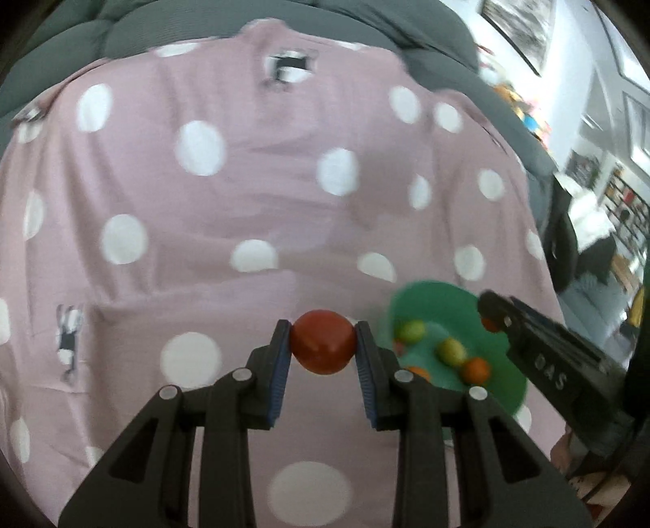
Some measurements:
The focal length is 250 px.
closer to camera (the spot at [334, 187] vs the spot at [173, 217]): the spot at [173, 217]
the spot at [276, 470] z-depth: 162 mm
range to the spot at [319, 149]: 318 mm
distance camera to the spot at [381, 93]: 317 mm
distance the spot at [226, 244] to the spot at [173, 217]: 89 mm
